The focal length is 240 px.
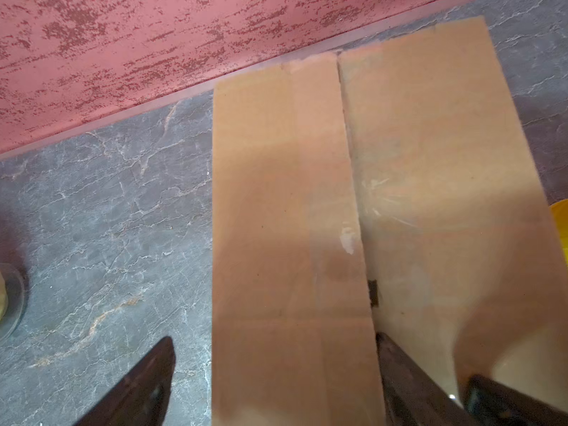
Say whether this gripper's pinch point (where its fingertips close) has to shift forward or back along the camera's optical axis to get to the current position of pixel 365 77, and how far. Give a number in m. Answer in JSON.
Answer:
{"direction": "forward", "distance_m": 0.023}

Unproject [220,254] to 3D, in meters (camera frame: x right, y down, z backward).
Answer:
(-0.029, 0.017, -0.109)

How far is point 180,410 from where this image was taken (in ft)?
0.821

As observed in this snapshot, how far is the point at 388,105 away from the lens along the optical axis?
113 millimetres

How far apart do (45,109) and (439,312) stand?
1.743ft

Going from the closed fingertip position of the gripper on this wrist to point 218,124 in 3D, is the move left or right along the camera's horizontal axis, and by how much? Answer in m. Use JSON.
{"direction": "left", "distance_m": 0.029}

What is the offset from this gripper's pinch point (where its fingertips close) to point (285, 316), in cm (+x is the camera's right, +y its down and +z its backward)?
(0.6, -1.2, -0.2)

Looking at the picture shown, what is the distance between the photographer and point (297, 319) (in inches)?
3.76

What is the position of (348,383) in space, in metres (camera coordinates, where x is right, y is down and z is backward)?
(0.023, 0.057, -0.087)

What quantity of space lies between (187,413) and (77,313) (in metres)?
0.187

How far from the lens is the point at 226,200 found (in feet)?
0.376

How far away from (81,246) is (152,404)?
33.4cm

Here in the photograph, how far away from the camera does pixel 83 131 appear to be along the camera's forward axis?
36.4 centimetres

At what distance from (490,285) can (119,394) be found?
0.126 meters

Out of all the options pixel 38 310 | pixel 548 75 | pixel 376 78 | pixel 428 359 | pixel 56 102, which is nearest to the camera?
pixel 428 359

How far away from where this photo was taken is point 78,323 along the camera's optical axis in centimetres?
29.3

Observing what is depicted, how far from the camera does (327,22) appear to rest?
0.319 metres

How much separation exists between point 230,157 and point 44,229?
393mm

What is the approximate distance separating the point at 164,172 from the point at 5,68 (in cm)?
22.3

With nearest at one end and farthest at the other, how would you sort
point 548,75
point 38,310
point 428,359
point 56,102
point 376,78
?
point 428,359 < point 376,78 < point 548,75 < point 38,310 < point 56,102

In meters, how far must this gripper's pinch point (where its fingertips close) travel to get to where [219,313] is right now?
0.026

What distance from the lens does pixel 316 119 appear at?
11.4cm

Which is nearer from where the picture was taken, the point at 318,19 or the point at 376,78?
the point at 376,78

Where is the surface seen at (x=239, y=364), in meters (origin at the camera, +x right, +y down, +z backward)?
(-0.018, 0.057, -0.097)

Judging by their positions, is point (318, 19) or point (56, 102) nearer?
point (318, 19)

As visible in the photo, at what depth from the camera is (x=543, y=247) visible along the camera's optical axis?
91 mm

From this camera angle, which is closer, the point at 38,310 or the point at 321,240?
the point at 321,240
